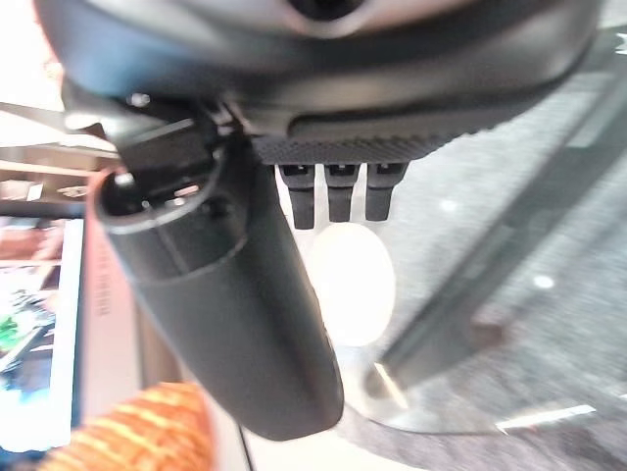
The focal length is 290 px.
1. In this picture, how far from the camera is the point at <313, 91>? No need to be exact.
About 5 centimetres
2. In this picture, how far from the camera is the point at <550, 104>? No need to be exact.
About 25 centimetres
3. In this picture, how far from the camera is the point at <264, 175>? No need to be exact.
About 7 centimetres
4. In this picture, how far from the camera is the point at <368, 312>? No need to be exact.
About 42 centimetres
